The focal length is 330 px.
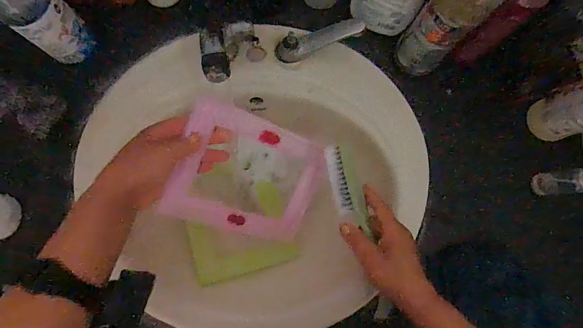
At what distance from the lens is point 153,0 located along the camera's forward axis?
19.73 inches

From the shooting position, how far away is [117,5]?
0.482 m

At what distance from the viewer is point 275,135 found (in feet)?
1.452

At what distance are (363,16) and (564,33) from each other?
269mm

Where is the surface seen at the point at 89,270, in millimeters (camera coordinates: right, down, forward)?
(-195, 103, 316)

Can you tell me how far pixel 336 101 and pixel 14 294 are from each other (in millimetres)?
424

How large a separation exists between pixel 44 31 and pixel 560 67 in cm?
68.3

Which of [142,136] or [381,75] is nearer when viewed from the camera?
[142,136]

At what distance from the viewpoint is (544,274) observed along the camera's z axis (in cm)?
46.3

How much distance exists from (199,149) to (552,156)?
50.4 cm

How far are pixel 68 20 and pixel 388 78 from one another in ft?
1.477

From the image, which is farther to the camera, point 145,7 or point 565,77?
point 145,7

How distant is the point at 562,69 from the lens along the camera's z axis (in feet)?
1.471

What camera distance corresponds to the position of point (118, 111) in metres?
0.480

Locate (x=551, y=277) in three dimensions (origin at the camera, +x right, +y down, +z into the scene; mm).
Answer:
(367, 160, 461)

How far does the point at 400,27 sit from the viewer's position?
486 millimetres

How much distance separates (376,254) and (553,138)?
32.5 cm

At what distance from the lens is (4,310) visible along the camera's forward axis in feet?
0.841

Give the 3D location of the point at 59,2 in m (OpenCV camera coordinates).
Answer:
(-0.290, -0.202, 0.408)

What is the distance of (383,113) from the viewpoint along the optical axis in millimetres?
491

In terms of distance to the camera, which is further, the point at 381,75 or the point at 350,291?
the point at 381,75
